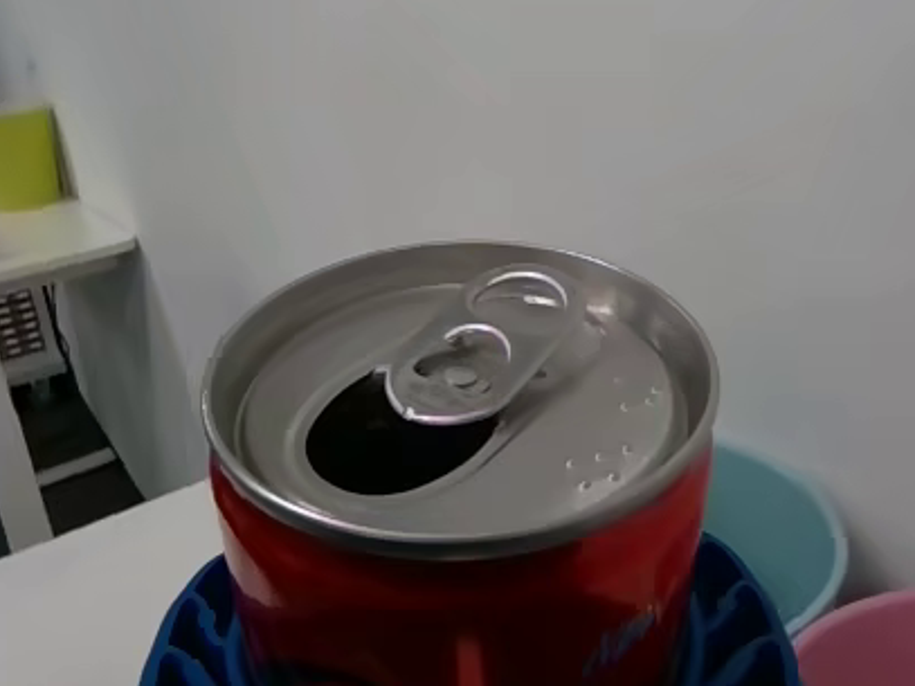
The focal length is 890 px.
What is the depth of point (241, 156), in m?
0.93
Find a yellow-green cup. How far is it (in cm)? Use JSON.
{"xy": [14, 154], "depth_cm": 187.5}
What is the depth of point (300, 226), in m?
0.85
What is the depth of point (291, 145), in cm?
82.4
